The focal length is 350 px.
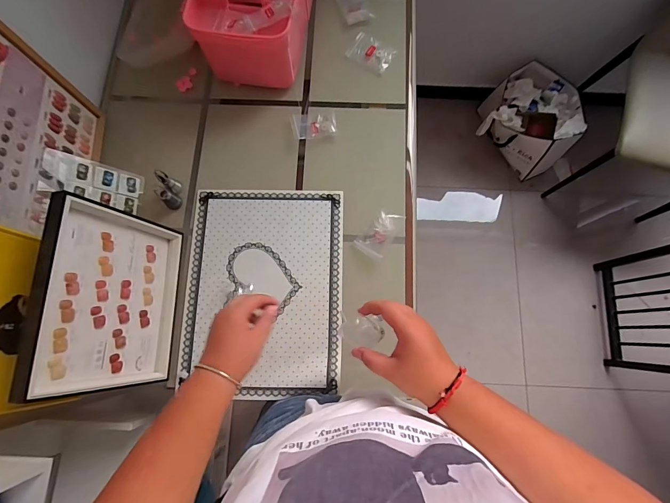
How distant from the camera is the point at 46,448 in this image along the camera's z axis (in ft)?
2.144

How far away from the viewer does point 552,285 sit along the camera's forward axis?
135.8 cm

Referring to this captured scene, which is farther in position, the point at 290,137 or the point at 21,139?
the point at 290,137

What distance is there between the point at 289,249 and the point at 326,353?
208mm

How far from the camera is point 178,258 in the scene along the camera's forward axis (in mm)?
666

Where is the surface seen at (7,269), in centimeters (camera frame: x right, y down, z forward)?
(-46.5, 2.6, 49.2)

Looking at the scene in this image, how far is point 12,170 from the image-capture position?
0.537 metres

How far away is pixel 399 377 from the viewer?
0.407m

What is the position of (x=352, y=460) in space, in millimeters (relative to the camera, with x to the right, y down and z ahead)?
(14, 169, 280)

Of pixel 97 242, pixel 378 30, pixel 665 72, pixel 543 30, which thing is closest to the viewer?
pixel 97 242

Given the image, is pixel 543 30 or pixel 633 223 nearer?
pixel 543 30

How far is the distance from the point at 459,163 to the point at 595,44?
0.602 meters

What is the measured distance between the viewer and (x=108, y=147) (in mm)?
778

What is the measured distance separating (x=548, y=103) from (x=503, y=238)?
1.714 ft

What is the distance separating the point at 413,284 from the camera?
0.662m

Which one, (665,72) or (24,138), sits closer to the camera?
(24,138)

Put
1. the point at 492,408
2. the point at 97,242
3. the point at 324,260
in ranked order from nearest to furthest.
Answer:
the point at 492,408, the point at 97,242, the point at 324,260

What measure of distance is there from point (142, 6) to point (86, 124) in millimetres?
310

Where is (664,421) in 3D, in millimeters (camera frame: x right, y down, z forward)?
(1281, 659, 1350)

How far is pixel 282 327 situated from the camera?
64.3 cm

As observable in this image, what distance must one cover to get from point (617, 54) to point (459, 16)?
60.6cm

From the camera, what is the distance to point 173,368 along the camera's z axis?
2.072 ft

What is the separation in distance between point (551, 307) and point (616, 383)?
45.8 centimetres
